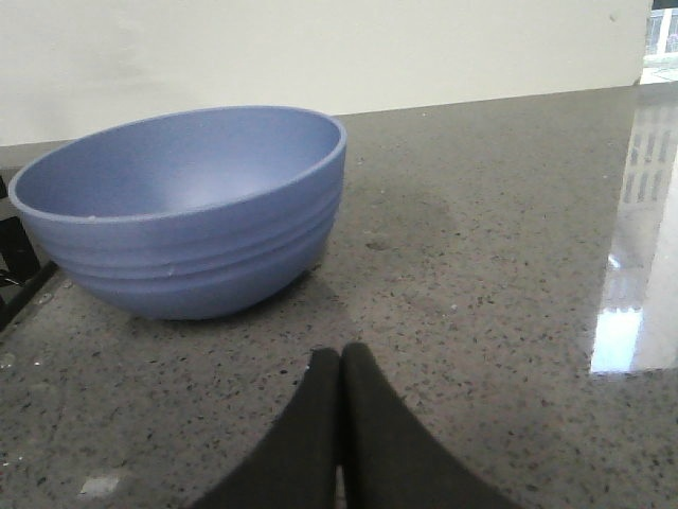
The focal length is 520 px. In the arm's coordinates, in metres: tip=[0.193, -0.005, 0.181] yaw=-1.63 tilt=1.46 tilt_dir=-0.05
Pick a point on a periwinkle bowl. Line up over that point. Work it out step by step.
Periwinkle bowl: pixel (182, 216)
Where the gripper would land: below the image
Error right in the image: about -0.051 m
Error up in the image: about 0.072 m
Image right, in the arm's axes = (cos(yaw), sin(yaw)) = (cos(-1.63), sin(-1.63)) = (-0.059, -0.998)
Image up, in the arm's axes = (-sin(yaw), cos(yaw)) = (0.998, -0.059)
Move = error right * image right + error up * image up = -0.051 * (-0.059, -0.998) + 0.072 * (0.998, -0.059) = (0.075, 0.047) m
Goal = tip + move = (0.193, -0.005) + (0.075, 0.047) = (0.268, 0.042) m
Distance to move = sqrt(0.075^2 + 0.047^2) = 0.089 m
Lined up before moving (within 0.02 m)? 0.089 >= 0.02, so no
